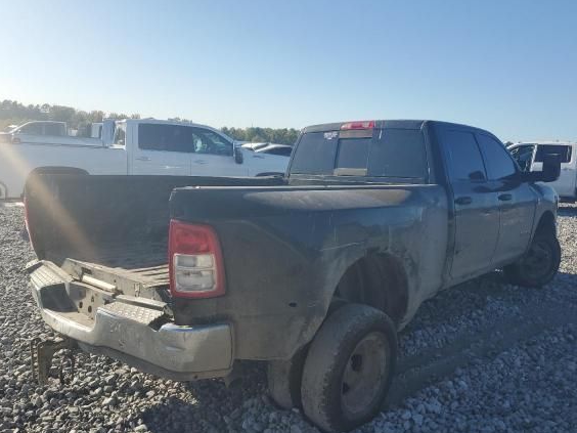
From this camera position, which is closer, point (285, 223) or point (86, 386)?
point (285, 223)

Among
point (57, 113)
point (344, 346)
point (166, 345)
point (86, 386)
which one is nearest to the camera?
point (166, 345)

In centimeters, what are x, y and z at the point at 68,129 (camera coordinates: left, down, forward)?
(1057, -416, 2319)

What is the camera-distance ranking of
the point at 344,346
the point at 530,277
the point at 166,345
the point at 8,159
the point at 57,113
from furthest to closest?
the point at 57,113 → the point at 8,159 → the point at 530,277 → the point at 344,346 → the point at 166,345

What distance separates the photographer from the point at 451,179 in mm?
4094

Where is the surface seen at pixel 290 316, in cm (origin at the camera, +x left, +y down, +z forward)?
(-1, 54, 259)

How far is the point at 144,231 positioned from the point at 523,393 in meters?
3.29

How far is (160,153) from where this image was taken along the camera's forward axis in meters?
10.3

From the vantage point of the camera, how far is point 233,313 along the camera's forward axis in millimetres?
2424

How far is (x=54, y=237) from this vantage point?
370cm

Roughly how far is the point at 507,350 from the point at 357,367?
6.14 feet

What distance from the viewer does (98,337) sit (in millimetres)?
2626

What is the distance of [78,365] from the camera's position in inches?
146

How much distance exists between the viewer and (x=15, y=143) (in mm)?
9315

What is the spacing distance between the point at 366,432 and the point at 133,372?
1.81 meters

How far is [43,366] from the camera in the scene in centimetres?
290

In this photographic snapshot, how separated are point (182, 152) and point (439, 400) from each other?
8.35 metres

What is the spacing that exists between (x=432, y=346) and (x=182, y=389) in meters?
2.20

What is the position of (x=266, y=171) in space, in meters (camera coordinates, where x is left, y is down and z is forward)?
(0.54, -1.11, 11.87)

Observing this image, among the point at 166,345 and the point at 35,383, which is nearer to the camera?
the point at 166,345

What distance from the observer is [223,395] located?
335cm

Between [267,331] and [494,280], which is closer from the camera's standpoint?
[267,331]

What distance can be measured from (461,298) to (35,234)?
4432 mm
